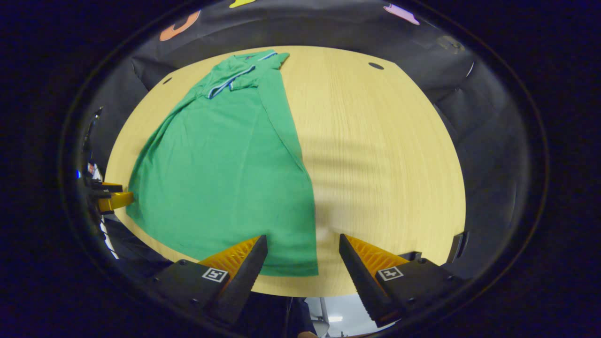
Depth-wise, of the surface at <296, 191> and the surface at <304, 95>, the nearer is the surface at <296, 191>.
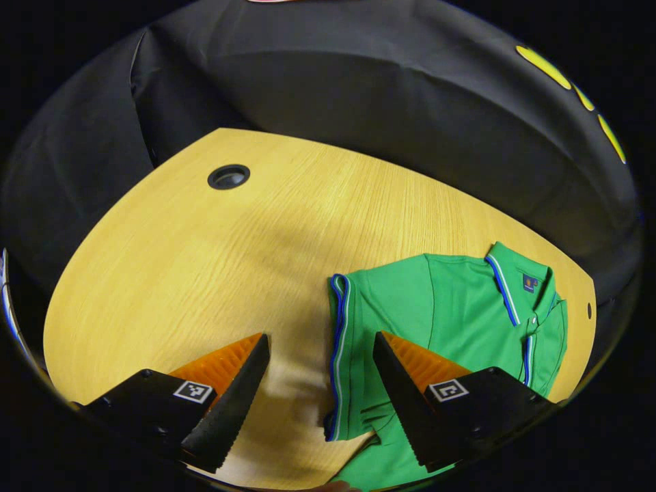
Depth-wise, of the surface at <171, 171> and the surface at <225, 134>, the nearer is the surface at <171, 171>.
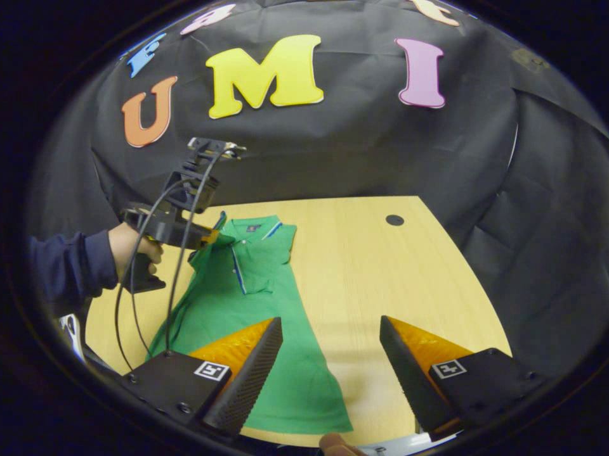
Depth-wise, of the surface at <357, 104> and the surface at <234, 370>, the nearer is the surface at <234, 370>.
